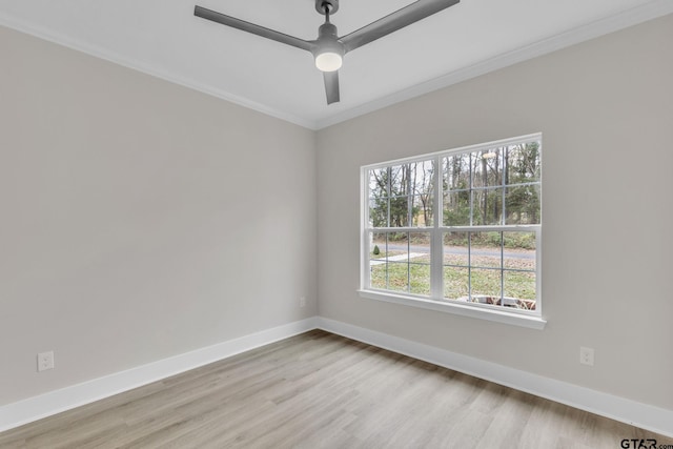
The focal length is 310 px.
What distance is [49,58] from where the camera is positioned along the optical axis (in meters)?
2.16

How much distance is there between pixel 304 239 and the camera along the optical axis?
12.7ft

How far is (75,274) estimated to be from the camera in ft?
7.29

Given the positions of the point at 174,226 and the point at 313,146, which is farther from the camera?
the point at 313,146

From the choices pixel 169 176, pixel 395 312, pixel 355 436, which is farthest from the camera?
pixel 395 312

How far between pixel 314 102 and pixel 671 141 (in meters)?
2.86

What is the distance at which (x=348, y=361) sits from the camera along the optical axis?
2.95 meters

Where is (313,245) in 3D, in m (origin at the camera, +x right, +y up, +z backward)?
(-0.30, -0.28, -4.00)

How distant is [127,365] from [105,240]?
3.34 ft

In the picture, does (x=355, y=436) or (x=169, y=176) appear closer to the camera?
(x=355, y=436)

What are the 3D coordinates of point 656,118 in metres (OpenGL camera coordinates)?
(2.02, 0.67, -1.93)

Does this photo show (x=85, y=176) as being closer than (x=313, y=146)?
Yes

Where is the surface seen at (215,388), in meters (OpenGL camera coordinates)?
(-0.98, -1.32, -2.46)

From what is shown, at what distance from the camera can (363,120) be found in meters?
3.51

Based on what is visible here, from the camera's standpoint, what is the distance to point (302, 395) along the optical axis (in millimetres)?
2342

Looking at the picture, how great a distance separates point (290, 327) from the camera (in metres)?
3.67

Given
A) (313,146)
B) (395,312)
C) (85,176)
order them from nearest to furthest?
1. (85,176)
2. (395,312)
3. (313,146)

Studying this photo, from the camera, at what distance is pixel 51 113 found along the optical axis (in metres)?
2.16

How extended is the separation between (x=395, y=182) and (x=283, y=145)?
1401mm

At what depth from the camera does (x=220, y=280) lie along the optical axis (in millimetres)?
3051

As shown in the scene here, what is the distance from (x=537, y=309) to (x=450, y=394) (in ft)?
3.12

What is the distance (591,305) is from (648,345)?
1.13 ft

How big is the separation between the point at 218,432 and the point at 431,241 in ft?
7.67
